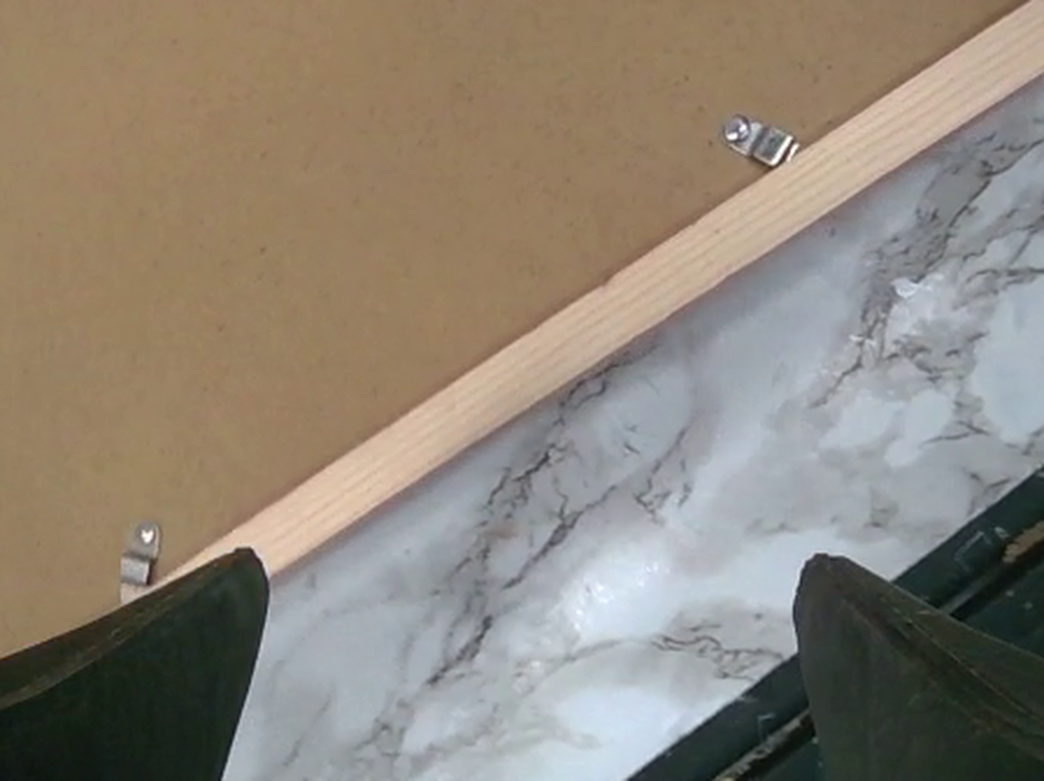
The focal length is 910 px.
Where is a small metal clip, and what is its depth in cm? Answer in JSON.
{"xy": [766, 142], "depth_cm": 25.6}
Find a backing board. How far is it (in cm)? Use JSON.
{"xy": [203, 177], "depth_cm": 26.4}
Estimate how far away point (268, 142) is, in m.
0.262
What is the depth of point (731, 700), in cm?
29.8
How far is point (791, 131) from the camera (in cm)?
25.5
